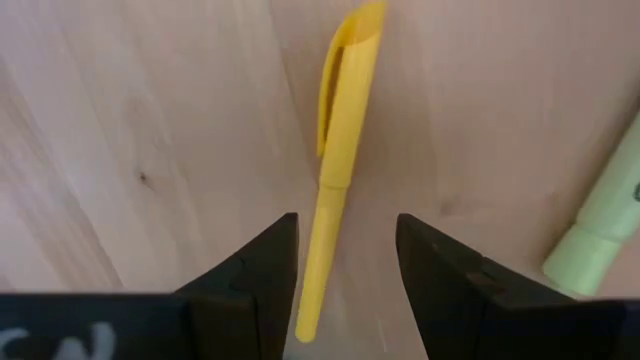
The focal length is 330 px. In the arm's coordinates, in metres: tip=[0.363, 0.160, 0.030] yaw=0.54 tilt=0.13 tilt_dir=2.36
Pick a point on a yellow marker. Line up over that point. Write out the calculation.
Yellow marker: at (344, 110)
Going straight down, the gripper lands at: (349, 210)
Offset right in the image ≈ -0.003 m
Offset up in the image ≈ 0.040 m
Image right, in the arm's axes = (cos(yaw), sin(yaw)) = (cos(0.54), sin(0.54)) = (0.858, 0.514)
Image up, in the arm's axes = (-sin(yaw), cos(yaw)) = (-0.514, 0.858)
Move = offset right × image right + offset up × image up = -0.003 × (0.858, 0.514) + 0.040 × (-0.514, 0.858) = (-0.023, 0.033) m
Target = tip + move = (0.363, 0.160) + (-0.023, 0.033) = (0.340, 0.193) m
Length of the move = √((-0.023)² + 0.033²) = 0.040 m
Lined up to begin with (within 0.02 m)? 0.040 ≥ 0.02, so no
